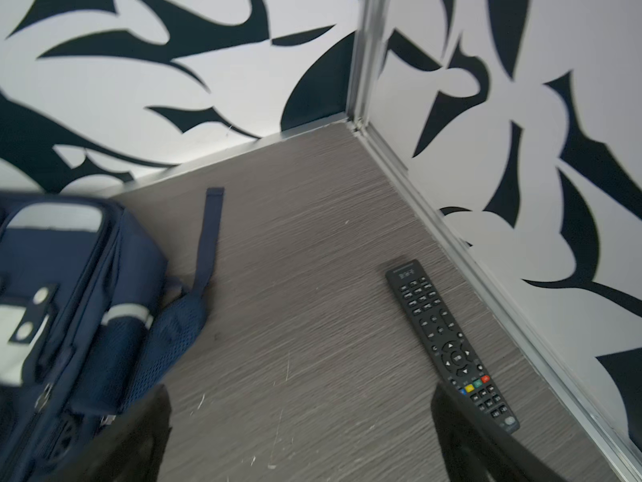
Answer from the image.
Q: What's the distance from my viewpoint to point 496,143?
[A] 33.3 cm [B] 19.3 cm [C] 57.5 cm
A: A
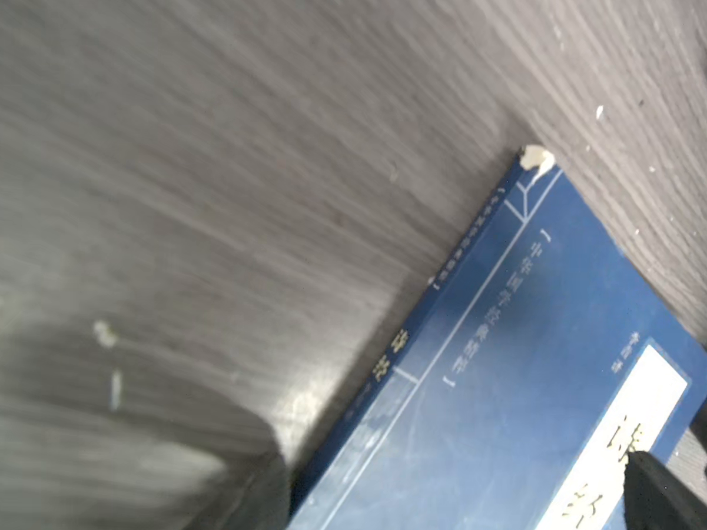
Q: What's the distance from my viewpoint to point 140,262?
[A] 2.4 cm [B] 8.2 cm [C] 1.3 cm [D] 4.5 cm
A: B
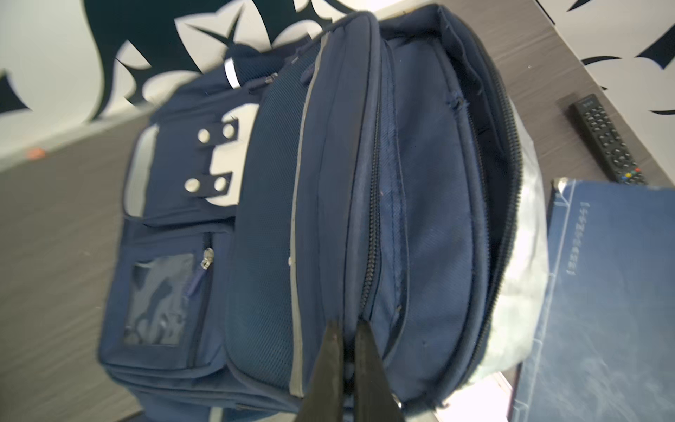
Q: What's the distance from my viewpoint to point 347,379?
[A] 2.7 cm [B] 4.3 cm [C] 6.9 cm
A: C
